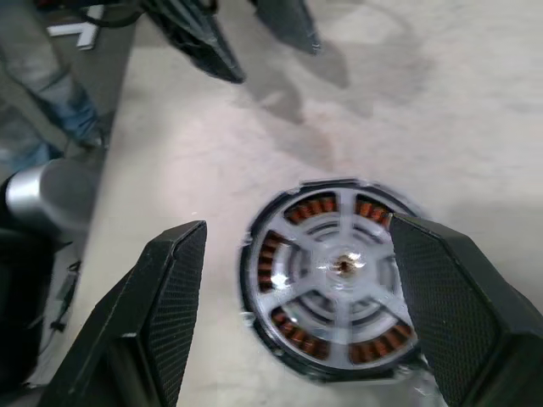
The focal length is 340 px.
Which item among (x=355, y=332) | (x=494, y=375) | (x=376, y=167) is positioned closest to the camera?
(x=494, y=375)

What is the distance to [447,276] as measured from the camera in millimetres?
72

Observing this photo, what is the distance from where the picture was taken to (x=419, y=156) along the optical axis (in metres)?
0.20

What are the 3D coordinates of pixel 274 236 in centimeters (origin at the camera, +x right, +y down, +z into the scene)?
(0.3, 1.5, 14.8)

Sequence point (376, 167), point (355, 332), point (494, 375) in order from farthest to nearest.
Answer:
point (376, 167), point (355, 332), point (494, 375)

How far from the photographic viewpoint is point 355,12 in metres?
0.26

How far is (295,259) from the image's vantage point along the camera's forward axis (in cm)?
14.4

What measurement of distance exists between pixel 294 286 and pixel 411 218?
6.0cm

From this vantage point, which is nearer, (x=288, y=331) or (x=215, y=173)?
(x=288, y=331)

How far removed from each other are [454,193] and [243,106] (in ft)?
0.47

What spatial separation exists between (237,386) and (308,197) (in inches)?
3.48

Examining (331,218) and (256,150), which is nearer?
(331,218)

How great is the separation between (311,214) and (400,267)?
0.186 ft

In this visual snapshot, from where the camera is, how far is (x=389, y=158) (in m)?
0.20

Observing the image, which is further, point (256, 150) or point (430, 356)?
point (256, 150)

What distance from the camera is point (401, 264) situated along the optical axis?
0.322 feet

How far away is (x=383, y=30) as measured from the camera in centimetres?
25.1

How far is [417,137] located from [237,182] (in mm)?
115

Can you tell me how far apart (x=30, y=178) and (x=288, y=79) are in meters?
0.32

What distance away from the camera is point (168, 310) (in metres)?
0.07

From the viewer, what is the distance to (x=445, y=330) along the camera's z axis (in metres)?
0.07

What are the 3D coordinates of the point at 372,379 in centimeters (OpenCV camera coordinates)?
(3.9, 6.5, 12.3)

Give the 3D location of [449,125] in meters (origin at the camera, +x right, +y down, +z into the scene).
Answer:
(0.115, -0.049, 0.210)
